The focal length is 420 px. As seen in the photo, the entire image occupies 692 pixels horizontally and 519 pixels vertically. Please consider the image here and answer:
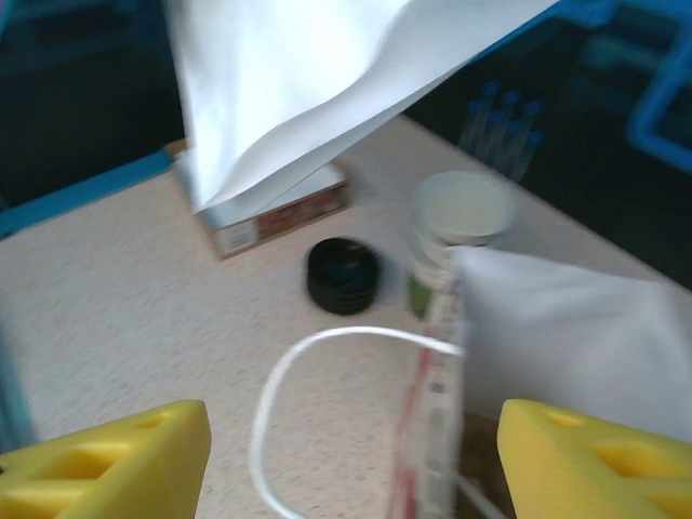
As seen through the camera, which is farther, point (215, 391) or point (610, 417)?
point (215, 391)

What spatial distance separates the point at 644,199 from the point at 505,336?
41.6cm

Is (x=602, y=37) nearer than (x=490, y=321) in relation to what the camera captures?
No

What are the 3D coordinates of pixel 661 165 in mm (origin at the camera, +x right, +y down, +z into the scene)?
(382, -119, 509)

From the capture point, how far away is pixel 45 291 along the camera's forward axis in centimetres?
53.0

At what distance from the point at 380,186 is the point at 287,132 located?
501 mm

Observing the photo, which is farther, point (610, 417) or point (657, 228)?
point (657, 228)

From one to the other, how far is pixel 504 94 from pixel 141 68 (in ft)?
1.81

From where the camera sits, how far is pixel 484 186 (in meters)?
0.41

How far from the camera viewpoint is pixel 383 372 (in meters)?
0.47

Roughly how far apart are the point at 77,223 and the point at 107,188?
0.09 m

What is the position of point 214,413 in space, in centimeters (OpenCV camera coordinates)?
(-13.7, 15.4, 43.4)

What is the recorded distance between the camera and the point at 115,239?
590 mm

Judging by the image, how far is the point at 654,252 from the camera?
56.1cm

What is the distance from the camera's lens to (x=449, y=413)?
0.18m

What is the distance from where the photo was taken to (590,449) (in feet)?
0.23

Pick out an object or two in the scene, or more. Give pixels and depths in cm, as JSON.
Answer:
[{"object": "napkin box", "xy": [281, 211], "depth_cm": 57.4}]

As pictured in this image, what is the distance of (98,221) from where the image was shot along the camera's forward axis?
613 mm
